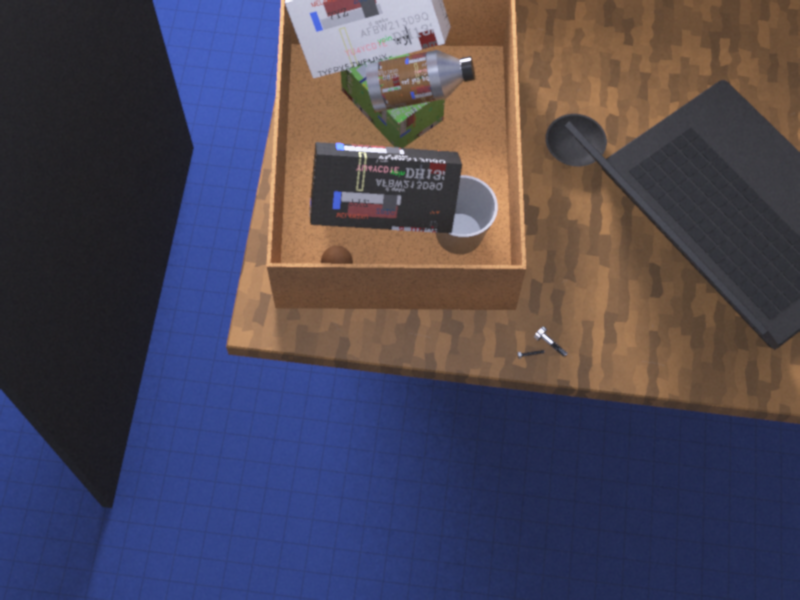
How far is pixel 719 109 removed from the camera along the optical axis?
161.1 cm

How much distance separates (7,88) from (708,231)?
92.3cm

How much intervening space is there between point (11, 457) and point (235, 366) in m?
0.472

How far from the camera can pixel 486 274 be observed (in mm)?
1407

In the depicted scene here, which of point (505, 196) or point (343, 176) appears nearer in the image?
point (343, 176)

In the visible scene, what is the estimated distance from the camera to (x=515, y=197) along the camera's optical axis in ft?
4.843

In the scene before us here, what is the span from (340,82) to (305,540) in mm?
1023

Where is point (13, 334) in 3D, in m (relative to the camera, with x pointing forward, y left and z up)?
(1.690, 0.543, -0.048)

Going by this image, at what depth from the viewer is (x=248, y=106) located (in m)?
2.712

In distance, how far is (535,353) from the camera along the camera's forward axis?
4.832ft

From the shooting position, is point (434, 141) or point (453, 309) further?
point (434, 141)

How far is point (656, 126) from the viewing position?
1599mm

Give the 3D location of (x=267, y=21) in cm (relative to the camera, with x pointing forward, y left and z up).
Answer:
(280.8, 30.9, 65.0)

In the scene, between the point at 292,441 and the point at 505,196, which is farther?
the point at 292,441

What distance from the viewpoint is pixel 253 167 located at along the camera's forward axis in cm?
264.8

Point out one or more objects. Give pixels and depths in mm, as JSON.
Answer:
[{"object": "cup", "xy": [470, 216], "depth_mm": 1546}, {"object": "bolt", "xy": [549, 341], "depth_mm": 1471}]

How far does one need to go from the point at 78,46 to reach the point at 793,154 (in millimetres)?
1049

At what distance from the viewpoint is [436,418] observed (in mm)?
2416
